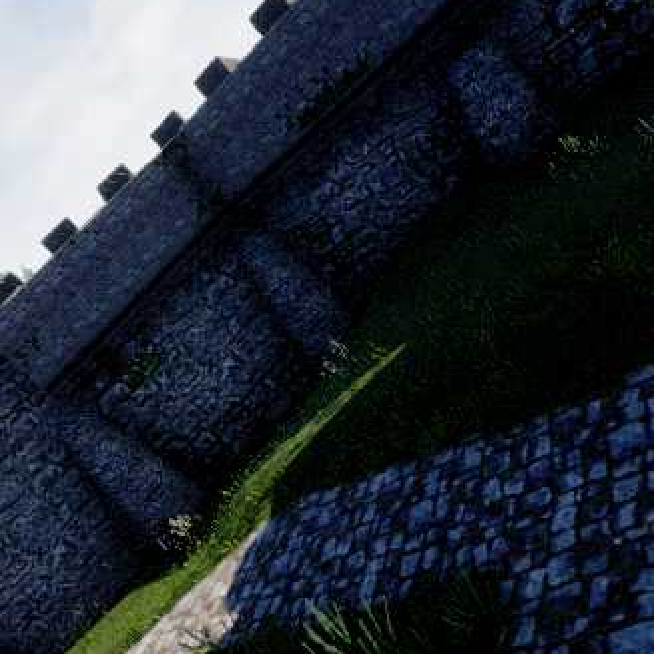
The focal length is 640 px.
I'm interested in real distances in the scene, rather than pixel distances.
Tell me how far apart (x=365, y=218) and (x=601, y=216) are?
971 centimetres

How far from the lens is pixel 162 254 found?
66.8 feet

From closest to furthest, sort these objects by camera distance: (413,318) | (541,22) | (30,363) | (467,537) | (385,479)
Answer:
(467,537)
(385,479)
(413,318)
(541,22)
(30,363)

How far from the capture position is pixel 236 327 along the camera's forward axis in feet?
71.5

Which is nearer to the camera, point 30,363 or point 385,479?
point 385,479

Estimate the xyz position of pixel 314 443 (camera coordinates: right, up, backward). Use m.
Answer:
(-0.30, -2.39, -12.70)

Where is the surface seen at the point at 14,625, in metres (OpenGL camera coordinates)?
(-10.39, -9.89, -19.63)

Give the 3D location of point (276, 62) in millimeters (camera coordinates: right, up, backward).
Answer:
(-1481, 7117, -18212)

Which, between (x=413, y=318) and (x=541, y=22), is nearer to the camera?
(x=413, y=318)

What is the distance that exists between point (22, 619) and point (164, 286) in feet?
39.4

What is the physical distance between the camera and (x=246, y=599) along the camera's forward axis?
32.0 ft

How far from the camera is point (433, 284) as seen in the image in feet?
51.4

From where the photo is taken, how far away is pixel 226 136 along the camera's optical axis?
1965 cm

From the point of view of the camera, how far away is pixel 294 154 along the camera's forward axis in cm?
1965

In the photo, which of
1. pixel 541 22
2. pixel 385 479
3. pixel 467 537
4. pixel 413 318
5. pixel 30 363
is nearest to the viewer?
pixel 467 537

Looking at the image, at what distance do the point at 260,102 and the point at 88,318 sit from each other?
8255mm

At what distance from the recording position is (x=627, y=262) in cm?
923

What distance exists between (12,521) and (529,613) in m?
18.7

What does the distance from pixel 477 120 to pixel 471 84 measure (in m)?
0.89

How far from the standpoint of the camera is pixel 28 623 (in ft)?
64.9

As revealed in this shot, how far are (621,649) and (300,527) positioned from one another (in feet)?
20.9

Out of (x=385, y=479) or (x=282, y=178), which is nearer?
(x=385, y=479)

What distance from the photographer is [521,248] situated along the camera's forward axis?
13168 millimetres
